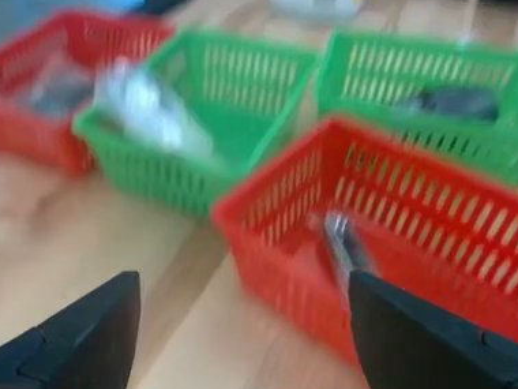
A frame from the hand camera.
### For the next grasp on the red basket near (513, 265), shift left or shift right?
My answer: right.

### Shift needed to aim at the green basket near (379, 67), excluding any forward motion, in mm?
That's 124 millimetres to the right and 43 millimetres up.

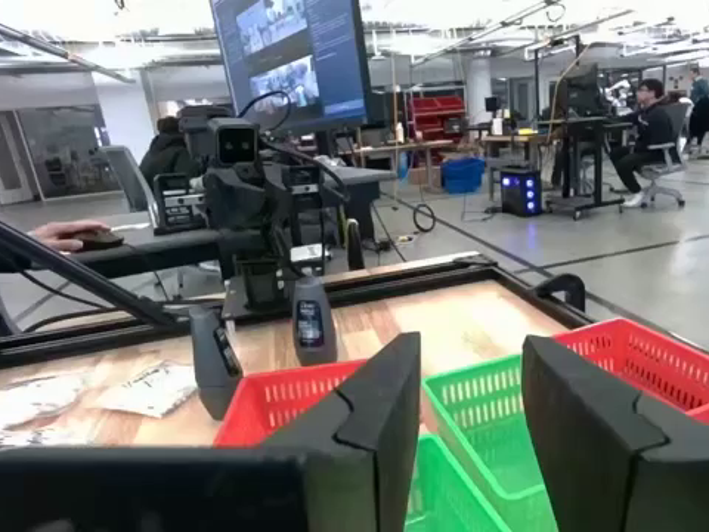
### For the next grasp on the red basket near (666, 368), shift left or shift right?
My answer: right.

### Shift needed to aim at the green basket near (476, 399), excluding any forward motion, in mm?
That's 32 millimetres to the right and 200 millimetres down.

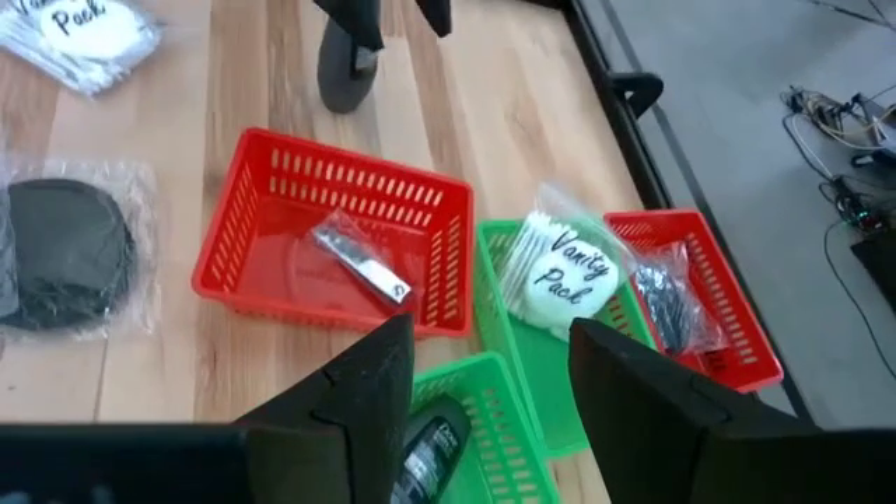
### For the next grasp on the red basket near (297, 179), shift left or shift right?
My answer: left.

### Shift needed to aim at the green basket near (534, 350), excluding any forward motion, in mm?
That's 53 millimetres to the right and 133 millimetres down.

